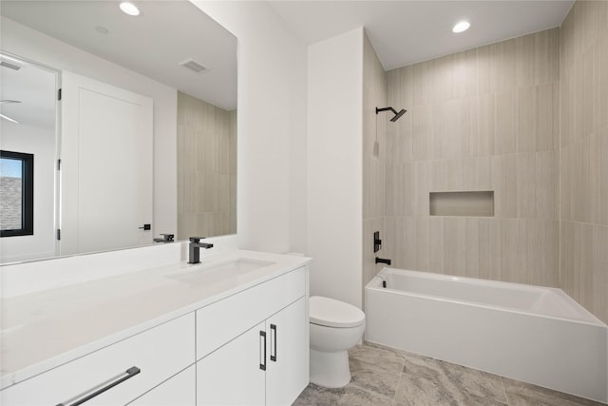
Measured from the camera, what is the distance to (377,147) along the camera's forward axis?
2643mm

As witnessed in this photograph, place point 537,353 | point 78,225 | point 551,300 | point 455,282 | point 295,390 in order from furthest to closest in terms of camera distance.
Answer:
point 455,282 → point 551,300 → point 537,353 → point 295,390 → point 78,225

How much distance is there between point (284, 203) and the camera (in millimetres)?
2164

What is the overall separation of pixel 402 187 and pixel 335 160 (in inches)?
36.7

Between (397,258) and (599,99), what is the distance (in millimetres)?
1917

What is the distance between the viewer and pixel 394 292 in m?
2.22

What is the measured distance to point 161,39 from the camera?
1315mm

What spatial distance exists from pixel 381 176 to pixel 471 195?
0.87 m

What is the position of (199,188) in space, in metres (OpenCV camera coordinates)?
(-0.59, -0.08, 1.52)

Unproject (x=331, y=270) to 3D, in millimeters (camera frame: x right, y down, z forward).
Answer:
(239, 596, 2389)

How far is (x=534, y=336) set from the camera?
1.76 meters

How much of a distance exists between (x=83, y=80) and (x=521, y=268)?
323cm

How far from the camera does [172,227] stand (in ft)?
4.45

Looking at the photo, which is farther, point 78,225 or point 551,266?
point 551,266

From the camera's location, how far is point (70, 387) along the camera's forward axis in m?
0.56

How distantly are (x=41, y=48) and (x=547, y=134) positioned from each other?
3.26m

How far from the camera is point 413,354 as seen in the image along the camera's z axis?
82.0 inches

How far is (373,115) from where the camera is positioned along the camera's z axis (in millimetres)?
2557

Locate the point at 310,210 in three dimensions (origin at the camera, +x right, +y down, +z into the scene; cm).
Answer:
(6, 7, 251)

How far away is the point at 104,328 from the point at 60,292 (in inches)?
17.5

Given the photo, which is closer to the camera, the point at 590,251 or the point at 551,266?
the point at 590,251

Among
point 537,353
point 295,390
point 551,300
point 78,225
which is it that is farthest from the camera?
point 551,300

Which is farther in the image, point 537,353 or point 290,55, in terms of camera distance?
point 290,55
